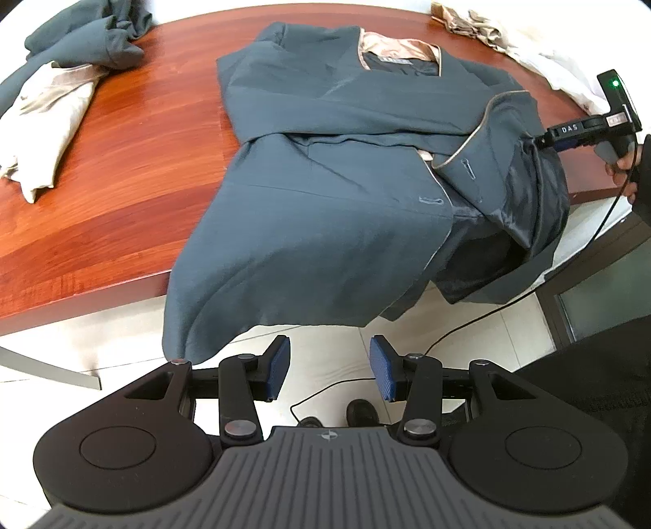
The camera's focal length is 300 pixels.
Operator: Please report the distance between the lens and pixel column 217, row 290. Tell me briefly.
Robot: The camera is 10.3 inches from pixel column 217, row 290.
Operator: Checking: how far is pixel column 462, row 307 from my camera right now? Tell me briefly.
Robot: It's about 43.6 inches away.
Operator: Pixel column 123, row 377 is how far from the camera? Tell me briefly.
Robot: Close to 36.1 inches.
Operator: between pixel column 520, row 110 and pixel column 215, row 338 which is further from camera
Tell me briefly.
Robot: Looks like pixel column 520, row 110.
